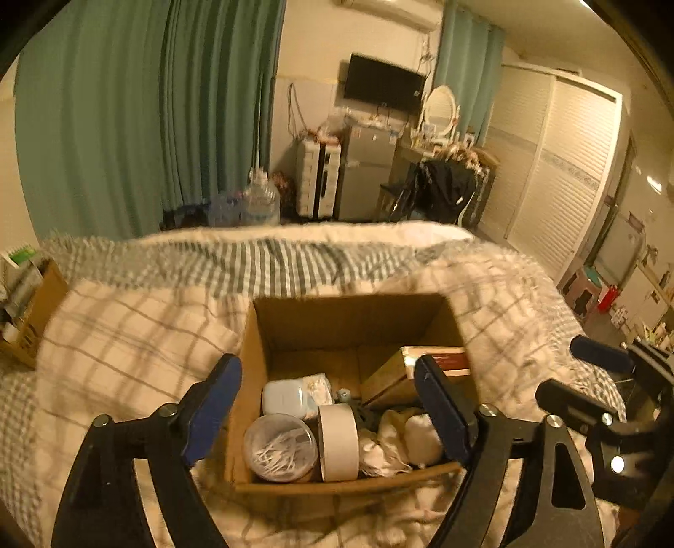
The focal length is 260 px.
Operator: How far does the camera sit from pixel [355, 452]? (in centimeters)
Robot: approx. 19.1 centimetres
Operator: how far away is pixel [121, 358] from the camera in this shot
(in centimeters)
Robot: approx. 21.9 centimetres
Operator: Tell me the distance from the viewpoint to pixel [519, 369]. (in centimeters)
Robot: approx. 27.8 centimetres
